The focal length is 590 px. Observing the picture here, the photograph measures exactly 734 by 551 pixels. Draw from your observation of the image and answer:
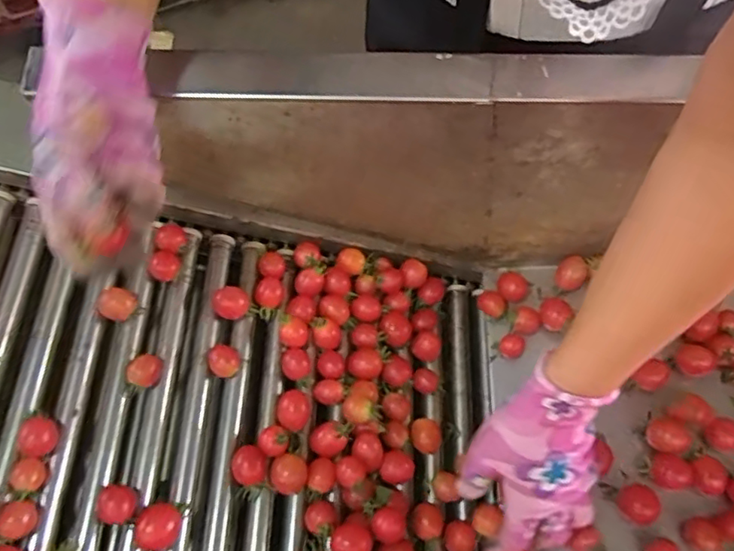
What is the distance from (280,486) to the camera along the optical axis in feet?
1.567

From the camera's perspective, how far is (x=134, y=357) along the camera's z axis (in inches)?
19.23

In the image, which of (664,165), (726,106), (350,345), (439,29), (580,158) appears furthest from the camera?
(350,345)

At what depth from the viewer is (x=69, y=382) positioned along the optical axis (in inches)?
18.28

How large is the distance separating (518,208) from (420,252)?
0.391 feet

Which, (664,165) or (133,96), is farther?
(133,96)

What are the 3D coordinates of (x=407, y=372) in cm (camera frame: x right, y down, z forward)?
(3.7, 9.1, 55.3)

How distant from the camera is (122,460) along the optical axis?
0.455 m

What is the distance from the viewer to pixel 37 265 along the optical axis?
0.487 meters

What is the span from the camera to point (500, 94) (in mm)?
402

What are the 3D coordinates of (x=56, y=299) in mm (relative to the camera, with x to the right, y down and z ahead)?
(-257, 20, 483)

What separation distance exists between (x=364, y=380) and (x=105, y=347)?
22.3cm

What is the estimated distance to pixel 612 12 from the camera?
24.6 centimetres

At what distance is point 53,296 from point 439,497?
371mm

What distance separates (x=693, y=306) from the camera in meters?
0.334

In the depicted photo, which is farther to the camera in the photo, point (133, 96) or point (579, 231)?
point (579, 231)

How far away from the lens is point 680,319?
34.1 cm

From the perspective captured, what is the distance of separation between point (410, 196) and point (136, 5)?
9.96 inches

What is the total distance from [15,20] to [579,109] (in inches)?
51.57

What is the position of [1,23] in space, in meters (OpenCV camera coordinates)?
(-0.770, -0.529, 1.224)

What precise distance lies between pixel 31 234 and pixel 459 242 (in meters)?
0.383

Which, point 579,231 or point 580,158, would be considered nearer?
point 580,158

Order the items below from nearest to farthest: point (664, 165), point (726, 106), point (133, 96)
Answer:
point (726, 106)
point (664, 165)
point (133, 96)
